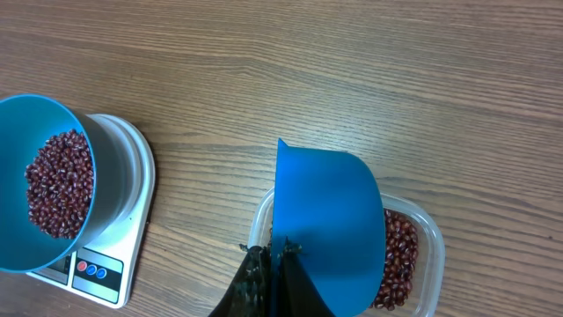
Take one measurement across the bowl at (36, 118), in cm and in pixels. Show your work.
True size ≈ 15.7 cm
Opposite edges: (63, 106), (63, 255)
Size in the image = 255 − 106 = 149 px
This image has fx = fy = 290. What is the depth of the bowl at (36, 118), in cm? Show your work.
Distance = focal length × true size / size in the image = 290 × 15.7 / 149 = 30.6 cm
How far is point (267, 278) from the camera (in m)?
0.072
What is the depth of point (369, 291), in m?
0.106
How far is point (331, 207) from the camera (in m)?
0.103
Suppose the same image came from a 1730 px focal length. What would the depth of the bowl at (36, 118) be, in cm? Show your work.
Distance = focal length × true size / size in the image = 1730 × 15.7 / 149 = 182.3 cm
